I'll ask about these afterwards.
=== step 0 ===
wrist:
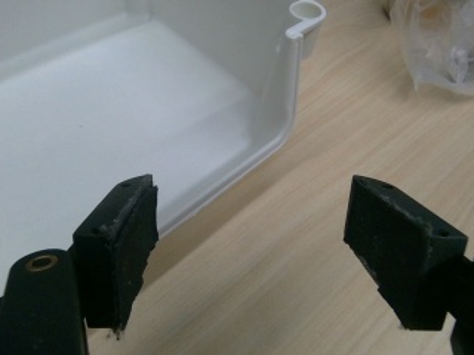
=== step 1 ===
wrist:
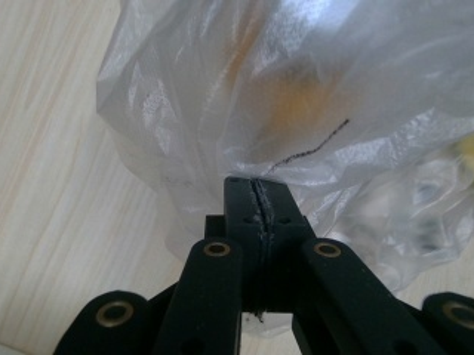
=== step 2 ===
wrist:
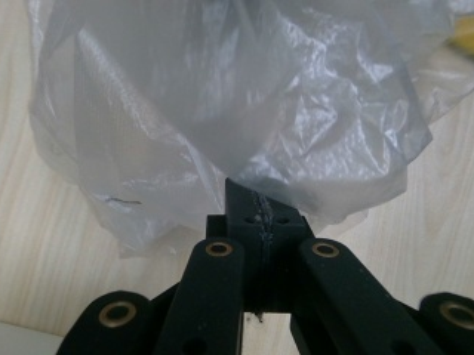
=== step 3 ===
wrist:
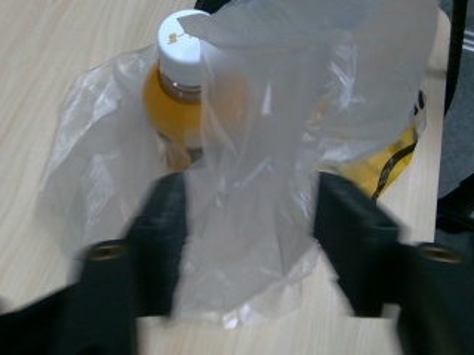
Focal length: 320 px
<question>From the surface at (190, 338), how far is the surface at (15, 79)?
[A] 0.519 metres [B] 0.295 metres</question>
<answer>B</answer>
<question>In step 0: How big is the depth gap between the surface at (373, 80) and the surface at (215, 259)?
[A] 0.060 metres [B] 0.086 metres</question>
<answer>B</answer>
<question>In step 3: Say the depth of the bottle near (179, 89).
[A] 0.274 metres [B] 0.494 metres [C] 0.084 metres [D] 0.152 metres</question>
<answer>D</answer>
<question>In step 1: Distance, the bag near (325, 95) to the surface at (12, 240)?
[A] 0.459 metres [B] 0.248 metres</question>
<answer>B</answer>
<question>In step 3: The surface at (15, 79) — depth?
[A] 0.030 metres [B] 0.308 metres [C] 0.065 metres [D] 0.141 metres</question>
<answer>B</answer>
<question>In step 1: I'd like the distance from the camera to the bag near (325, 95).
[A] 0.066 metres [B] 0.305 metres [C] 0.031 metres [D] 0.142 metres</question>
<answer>D</answer>
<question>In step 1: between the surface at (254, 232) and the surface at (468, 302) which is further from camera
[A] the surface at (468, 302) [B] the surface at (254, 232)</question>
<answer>B</answer>
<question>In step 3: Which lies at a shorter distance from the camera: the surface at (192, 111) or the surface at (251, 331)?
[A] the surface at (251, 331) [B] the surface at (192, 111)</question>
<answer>B</answer>
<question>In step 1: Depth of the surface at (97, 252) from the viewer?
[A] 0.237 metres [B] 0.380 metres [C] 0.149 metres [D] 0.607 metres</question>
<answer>A</answer>
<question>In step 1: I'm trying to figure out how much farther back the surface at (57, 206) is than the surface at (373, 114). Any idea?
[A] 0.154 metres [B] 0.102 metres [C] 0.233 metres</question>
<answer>B</answer>
